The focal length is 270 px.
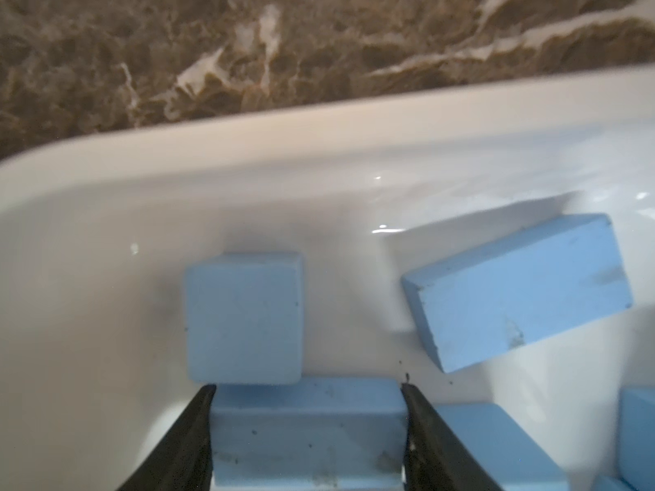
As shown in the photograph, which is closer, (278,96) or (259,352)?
(259,352)

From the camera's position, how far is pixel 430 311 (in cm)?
8.6

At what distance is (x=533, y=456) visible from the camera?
3.23 inches

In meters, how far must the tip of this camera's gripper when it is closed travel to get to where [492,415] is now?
0.063

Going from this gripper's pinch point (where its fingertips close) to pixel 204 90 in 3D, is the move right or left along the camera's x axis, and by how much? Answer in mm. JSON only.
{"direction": "left", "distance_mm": 37}

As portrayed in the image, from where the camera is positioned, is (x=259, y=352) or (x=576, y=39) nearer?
(x=259, y=352)

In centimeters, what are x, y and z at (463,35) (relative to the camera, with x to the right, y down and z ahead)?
(4.7, -6.8, 9.9)

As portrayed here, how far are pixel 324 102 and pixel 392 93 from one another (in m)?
0.024

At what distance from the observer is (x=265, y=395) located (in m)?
0.085

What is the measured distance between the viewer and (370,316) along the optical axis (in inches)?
3.92

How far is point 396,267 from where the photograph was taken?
0.098 metres

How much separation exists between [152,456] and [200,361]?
2.2 centimetres

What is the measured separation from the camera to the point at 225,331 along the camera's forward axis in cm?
6.9

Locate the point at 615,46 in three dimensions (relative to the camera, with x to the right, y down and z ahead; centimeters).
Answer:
(9.8, -6.4, 10.2)

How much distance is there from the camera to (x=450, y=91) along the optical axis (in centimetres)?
9.8

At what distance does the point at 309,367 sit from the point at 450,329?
0.049 meters

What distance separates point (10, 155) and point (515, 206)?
182mm

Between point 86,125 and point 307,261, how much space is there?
0.094 metres

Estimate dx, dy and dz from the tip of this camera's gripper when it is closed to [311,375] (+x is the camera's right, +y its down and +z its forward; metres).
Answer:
(0.001, -0.006, 0.005)

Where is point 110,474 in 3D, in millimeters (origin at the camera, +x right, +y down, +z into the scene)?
(-83, 82, 99)

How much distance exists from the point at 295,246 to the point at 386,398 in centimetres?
5.4

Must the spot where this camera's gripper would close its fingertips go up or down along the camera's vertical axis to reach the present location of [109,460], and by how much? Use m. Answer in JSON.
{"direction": "down", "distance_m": 0.027}

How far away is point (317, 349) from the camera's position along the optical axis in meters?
0.100

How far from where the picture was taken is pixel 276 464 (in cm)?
8.4
